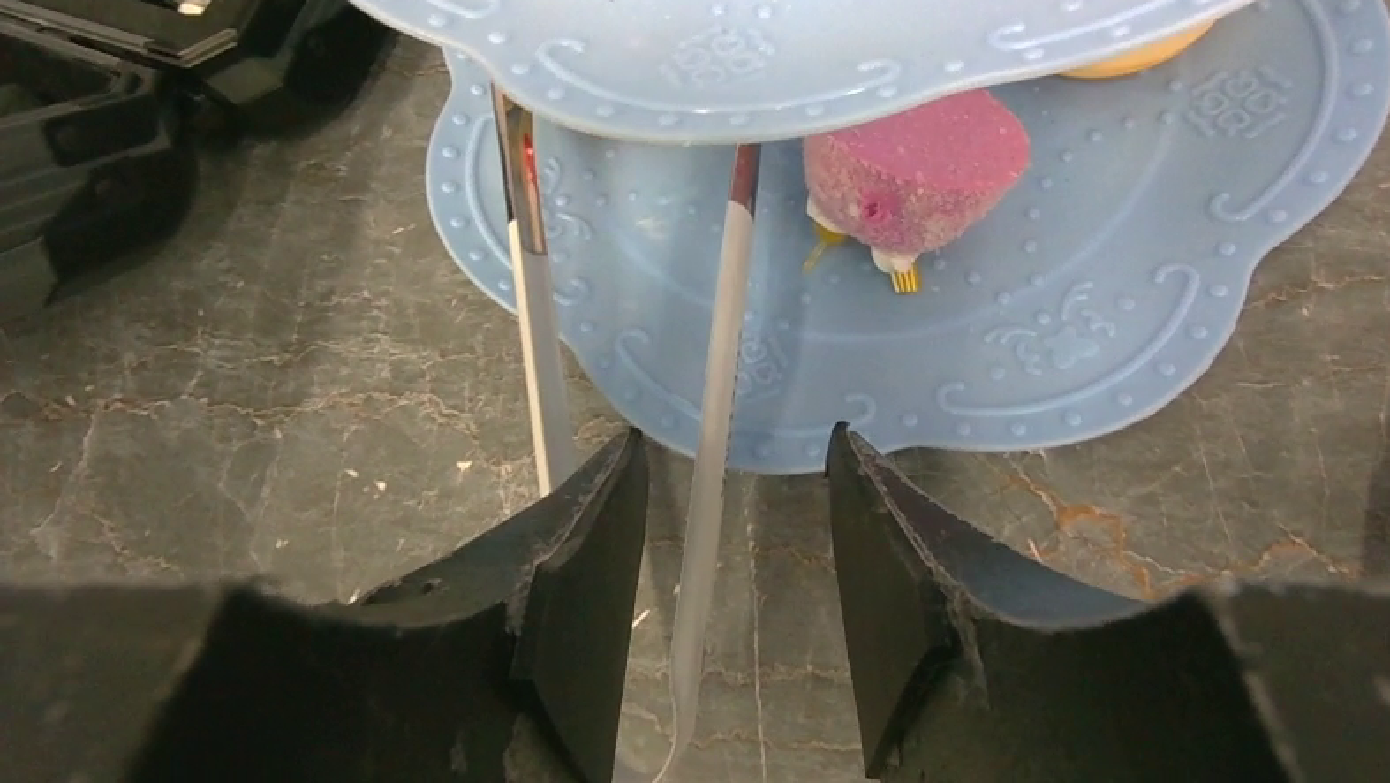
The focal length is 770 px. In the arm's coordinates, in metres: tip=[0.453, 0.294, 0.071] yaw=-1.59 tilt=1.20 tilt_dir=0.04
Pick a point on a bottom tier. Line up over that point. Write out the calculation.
Bottom tier: at (1069, 319)
Spot straight below the gripper: (761, 477)
Offset right in the image: about 0.078 m
Offset up in the image: about 0.040 m
Image right, in the arm's axes = (cos(yaw), sin(yaw)) = (cos(-1.59), sin(-1.59)) = (-0.019, -1.000)
Image up, in the arm's axes = (-sin(yaw), cos(yaw)) = (1.000, -0.019)
Move = offset right * image right + offset up * image up = 0.078 * (-0.019, -1.000) + 0.040 * (1.000, -0.019) = (0.039, -0.079) m
Goal = tip + move = (0.453, 0.294) + (0.039, -0.079) = (0.492, 0.215) m
Distance to move = sqrt(0.039^2 + (-0.079)^2) = 0.088 m
Lined up to begin with (within 0.02 m)? 0.088 >= 0.02, so no
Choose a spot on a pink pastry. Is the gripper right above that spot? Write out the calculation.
Pink pastry: at (912, 172)
Spot straight below the gripper: (761, 477)
Offset right in the image: about 0.038 m
Offset up in the image: about 0.063 m
Image right, in the arm's axes = (cos(yaw), sin(yaw)) = (cos(-1.59), sin(-1.59)) = (-0.019, -1.000)
Image up, in the arm's axes = (-sin(yaw), cos(yaw)) = (1.000, -0.019)
Move = offset right * image right + offset up * image up = 0.038 * (-0.019, -1.000) + 0.063 * (1.000, -0.019) = (0.062, -0.039) m
Goal = tip + move = (0.453, 0.294) + (0.062, -0.039) = (0.515, 0.255) m
Distance to move = sqrt(0.062^2 + (-0.039)^2) = 0.073 m
Lined up (within 0.02 m)? 0.073 >= 0.02, so no
